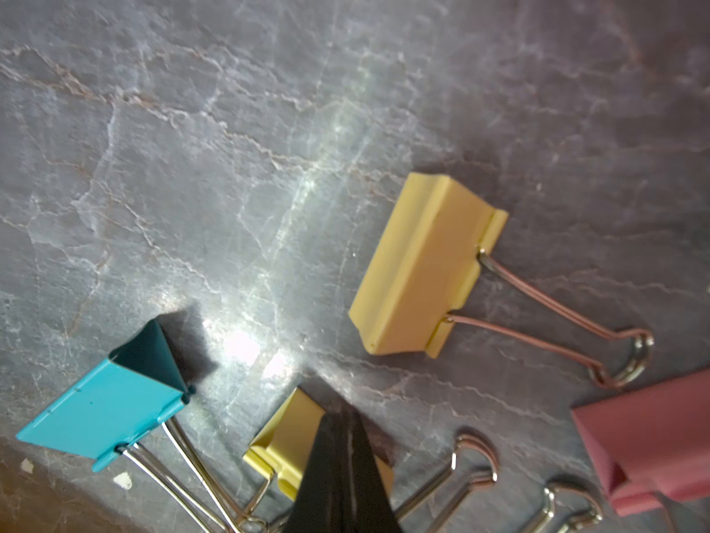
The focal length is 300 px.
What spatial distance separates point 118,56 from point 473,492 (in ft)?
0.66

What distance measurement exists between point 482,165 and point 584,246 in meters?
0.04

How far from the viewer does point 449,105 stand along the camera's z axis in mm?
96

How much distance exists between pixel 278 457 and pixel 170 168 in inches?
3.95

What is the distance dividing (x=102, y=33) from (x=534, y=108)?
145 millimetres

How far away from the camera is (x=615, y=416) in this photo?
0.349 feet

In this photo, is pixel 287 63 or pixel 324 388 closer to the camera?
pixel 287 63

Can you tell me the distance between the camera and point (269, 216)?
0.11 metres

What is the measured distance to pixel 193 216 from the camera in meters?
0.11

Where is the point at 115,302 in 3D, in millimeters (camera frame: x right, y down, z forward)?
(-97, 13, 116)

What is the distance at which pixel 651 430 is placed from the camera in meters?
0.10

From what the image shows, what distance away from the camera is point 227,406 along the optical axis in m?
0.12

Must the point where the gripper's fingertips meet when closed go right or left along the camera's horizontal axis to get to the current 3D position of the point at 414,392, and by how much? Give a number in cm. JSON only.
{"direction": "right", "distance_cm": 2.7}

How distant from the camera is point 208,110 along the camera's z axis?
0.10 metres

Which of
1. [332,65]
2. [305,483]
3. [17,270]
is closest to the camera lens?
[305,483]

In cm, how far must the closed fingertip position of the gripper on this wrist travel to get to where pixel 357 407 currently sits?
2.3

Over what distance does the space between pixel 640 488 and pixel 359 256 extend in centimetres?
12.0

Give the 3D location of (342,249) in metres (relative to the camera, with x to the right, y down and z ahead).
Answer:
(-0.005, -0.006, 0.106)

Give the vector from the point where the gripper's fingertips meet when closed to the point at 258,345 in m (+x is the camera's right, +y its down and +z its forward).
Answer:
(-0.033, -0.021, 0.020)

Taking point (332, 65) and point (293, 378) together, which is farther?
point (293, 378)

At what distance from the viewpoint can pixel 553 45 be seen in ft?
0.30

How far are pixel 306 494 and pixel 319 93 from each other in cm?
10.4

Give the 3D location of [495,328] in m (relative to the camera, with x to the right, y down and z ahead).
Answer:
(0.049, 0.020, 0.108)

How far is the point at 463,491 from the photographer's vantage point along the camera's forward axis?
0.403 feet

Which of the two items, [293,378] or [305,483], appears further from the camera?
[293,378]

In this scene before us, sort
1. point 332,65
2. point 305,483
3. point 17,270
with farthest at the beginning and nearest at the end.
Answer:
point 17,270
point 332,65
point 305,483

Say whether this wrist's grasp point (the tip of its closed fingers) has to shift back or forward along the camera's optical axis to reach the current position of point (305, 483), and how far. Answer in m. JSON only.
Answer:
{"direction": "back", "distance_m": 0.027}
